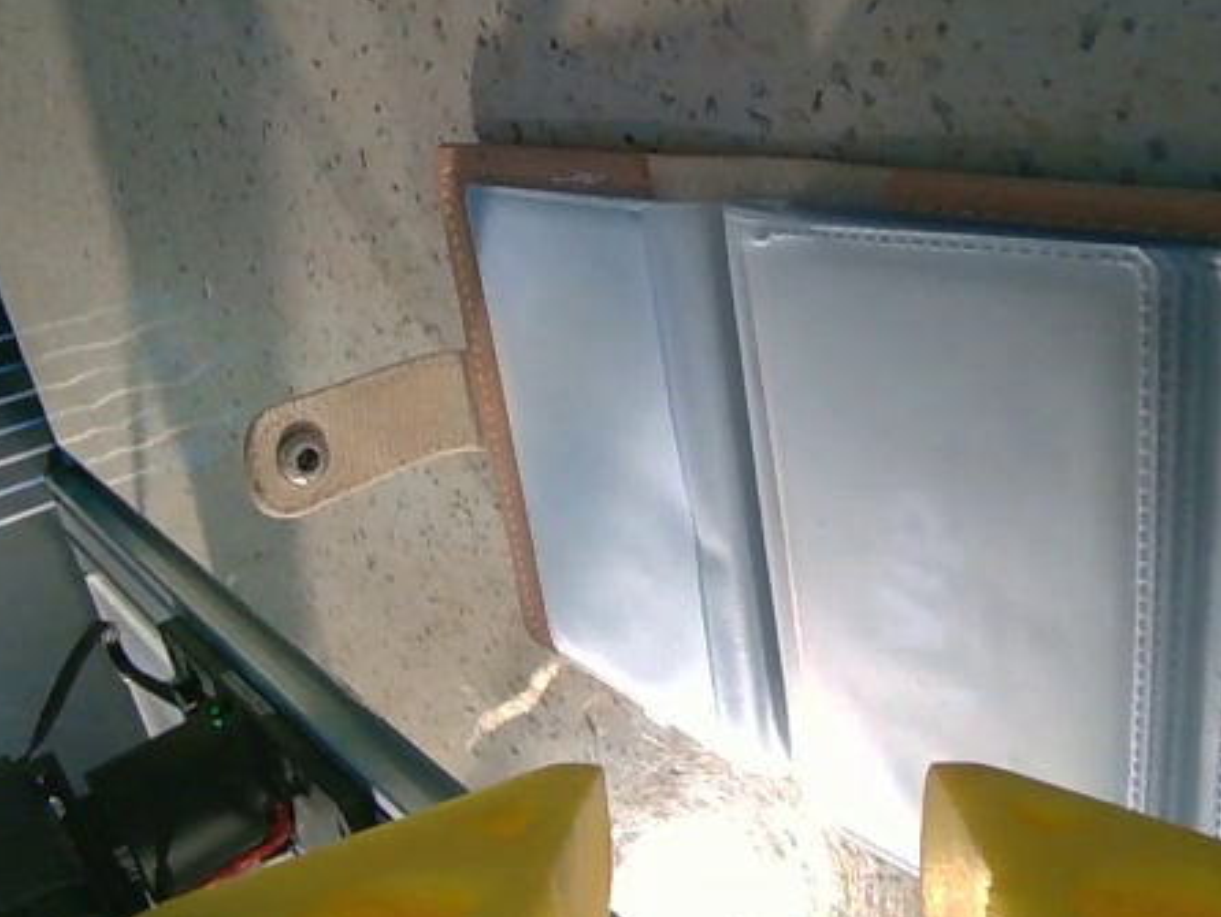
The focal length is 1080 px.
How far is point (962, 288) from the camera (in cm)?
11.3
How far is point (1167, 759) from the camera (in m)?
0.119
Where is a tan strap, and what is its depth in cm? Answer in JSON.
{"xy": [357, 433], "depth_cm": 20.8}
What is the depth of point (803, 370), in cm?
13.3
